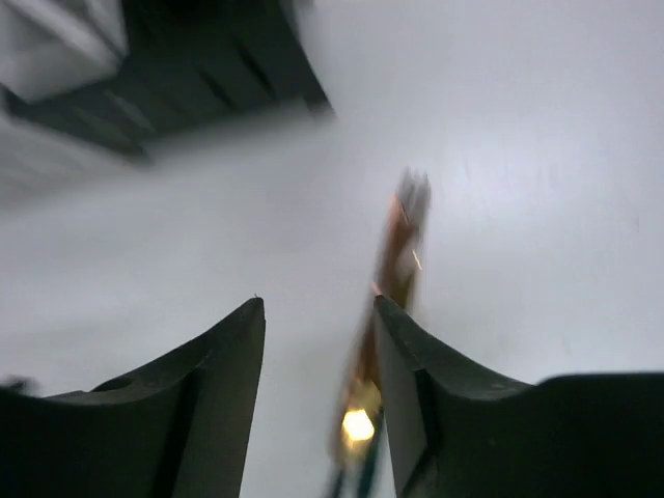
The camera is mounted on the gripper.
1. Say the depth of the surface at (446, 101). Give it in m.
0.320
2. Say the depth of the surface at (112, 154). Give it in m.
0.347
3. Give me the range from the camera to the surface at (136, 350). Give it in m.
0.368
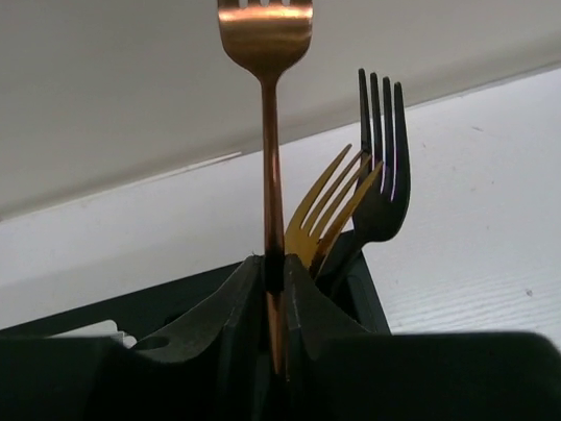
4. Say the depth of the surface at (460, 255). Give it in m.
0.288
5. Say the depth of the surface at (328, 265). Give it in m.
0.166
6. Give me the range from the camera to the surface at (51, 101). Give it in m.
0.272
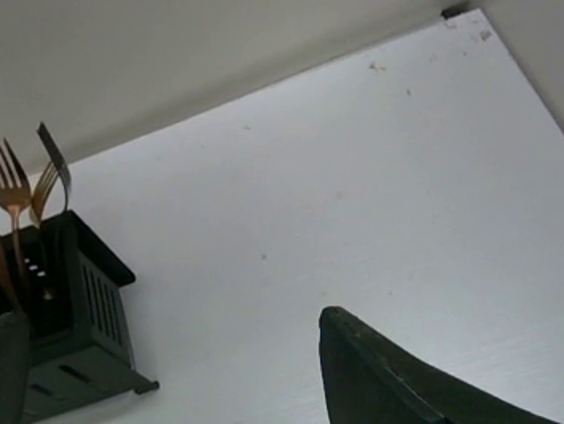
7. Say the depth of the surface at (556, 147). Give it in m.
0.542
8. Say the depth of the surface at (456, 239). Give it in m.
0.518
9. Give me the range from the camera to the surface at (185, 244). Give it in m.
0.555
